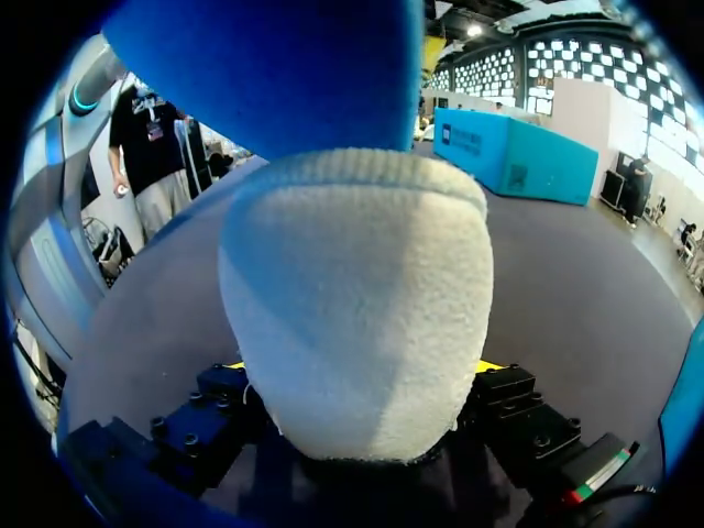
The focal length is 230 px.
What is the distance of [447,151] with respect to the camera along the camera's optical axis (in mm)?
506

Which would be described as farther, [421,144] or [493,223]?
[421,144]

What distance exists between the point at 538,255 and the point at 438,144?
1.561ft

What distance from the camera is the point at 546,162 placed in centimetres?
29.1

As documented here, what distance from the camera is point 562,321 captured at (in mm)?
139

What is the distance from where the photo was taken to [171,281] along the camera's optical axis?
19.7 centimetres

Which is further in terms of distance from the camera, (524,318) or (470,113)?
(470,113)

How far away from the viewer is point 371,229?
1.80 inches

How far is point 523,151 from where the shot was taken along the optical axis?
0.927 feet

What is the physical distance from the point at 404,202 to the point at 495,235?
24.1 cm

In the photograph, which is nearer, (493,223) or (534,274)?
(534,274)

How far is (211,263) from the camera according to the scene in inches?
8.61

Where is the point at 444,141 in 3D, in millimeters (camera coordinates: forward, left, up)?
(505, -198, 331)

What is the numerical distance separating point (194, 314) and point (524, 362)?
26.3 centimetres

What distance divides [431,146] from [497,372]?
2.559ft

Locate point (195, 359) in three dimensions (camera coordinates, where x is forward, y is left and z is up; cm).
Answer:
(12.7, 12.8, -6.6)

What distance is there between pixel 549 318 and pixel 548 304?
17mm

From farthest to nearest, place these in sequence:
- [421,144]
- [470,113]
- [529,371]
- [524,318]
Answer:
1. [421,144]
2. [470,113]
3. [524,318]
4. [529,371]

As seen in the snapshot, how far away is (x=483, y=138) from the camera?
1.102ft

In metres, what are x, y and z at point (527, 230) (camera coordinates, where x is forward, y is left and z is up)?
(0.250, -0.211, 0.053)

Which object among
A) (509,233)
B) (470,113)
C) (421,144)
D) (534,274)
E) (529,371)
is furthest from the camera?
(421,144)

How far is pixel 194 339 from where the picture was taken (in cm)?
14.1
